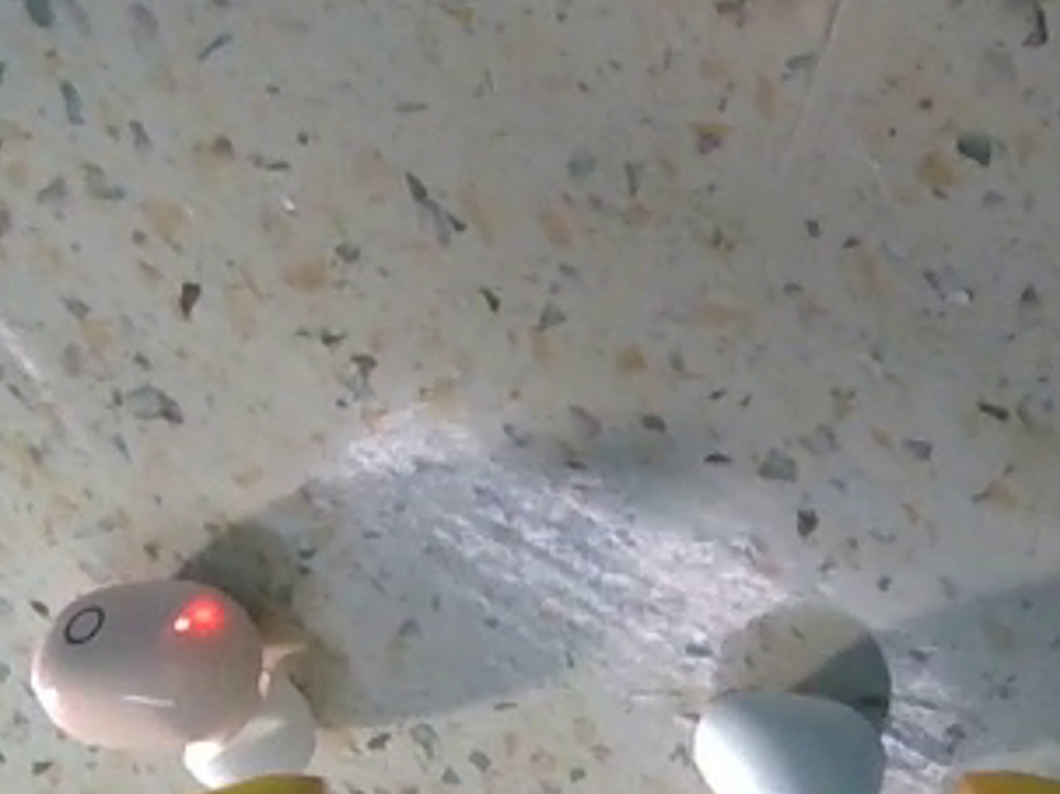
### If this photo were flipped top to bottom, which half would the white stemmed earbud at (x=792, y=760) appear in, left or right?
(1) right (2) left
1

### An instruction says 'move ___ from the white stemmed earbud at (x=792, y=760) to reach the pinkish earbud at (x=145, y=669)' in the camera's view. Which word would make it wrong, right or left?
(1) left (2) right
2

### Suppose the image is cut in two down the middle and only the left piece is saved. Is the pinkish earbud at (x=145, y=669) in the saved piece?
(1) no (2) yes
2

